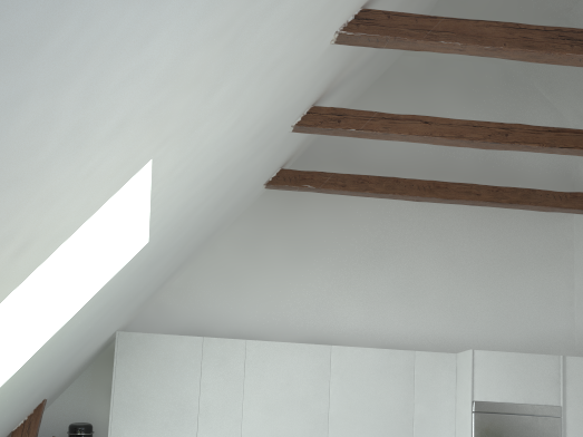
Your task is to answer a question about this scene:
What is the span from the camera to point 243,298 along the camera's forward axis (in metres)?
7.36

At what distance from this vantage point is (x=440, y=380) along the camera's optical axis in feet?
22.9

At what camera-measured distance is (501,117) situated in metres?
8.00

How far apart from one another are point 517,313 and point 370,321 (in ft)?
3.79

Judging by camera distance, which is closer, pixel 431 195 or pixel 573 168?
pixel 431 195

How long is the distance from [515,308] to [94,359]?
322 centimetres

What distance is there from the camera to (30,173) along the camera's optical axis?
8.07 feet

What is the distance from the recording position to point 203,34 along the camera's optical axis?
2780mm

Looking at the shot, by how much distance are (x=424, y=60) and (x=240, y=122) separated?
3971 millimetres

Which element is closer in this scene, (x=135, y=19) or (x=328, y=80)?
(x=135, y=19)

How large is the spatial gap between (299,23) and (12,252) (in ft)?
4.81

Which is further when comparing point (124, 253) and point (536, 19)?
point (536, 19)

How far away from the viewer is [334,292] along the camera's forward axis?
7476 mm

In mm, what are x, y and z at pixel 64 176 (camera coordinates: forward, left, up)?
(2730, 633, 116)

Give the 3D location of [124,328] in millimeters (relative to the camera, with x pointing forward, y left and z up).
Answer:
(7000, 1197, -786)

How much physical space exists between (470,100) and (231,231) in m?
2.21

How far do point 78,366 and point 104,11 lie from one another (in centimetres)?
481

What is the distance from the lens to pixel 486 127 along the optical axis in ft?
19.8

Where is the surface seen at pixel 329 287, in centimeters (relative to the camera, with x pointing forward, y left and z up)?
(748, -28, -52)

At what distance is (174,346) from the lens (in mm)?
6743

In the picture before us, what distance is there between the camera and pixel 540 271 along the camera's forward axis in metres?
7.75

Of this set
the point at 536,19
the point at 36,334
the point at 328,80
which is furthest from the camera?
the point at 536,19

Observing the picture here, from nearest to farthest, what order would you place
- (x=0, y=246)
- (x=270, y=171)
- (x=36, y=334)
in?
(x=0, y=246) < (x=36, y=334) < (x=270, y=171)
